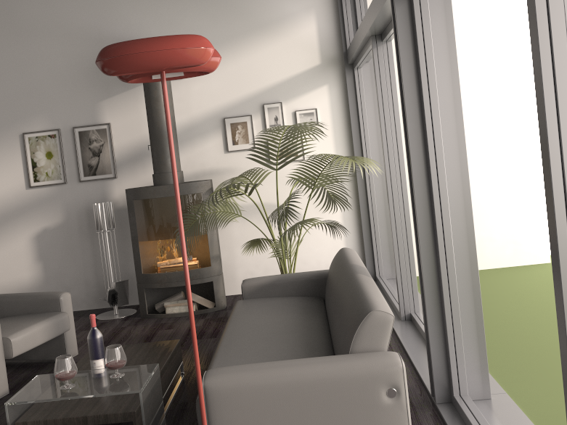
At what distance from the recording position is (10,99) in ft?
21.6

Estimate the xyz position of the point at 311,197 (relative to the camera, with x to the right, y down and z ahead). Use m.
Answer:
(0.29, -0.16, 6.63)

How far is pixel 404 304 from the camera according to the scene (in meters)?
5.03

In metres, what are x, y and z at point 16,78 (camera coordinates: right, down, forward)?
(-2.78, -1.39, 6.57)

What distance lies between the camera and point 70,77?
6558 mm

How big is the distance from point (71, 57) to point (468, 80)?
4071mm

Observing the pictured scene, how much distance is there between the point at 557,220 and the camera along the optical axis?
5.68ft

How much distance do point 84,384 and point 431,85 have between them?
2326 mm

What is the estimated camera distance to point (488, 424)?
9.86 ft

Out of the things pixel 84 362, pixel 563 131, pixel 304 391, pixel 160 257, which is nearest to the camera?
pixel 563 131

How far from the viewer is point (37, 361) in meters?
5.06

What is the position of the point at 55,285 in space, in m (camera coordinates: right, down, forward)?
(-2.41, 0.77, 6.77)

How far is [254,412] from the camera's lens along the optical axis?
104 inches

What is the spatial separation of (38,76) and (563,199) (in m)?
6.01

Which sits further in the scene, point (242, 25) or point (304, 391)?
point (242, 25)

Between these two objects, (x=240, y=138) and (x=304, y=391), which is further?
(x=240, y=138)

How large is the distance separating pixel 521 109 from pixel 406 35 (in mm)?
3700

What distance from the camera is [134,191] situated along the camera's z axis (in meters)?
5.99

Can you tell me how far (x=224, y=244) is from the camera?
6691 millimetres

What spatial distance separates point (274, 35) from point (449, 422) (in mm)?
4413

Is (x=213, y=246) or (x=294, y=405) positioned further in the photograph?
(x=213, y=246)

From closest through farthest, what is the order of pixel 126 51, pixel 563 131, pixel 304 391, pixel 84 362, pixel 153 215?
pixel 563 131, pixel 126 51, pixel 304 391, pixel 84 362, pixel 153 215

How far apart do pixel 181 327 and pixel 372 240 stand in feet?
6.93
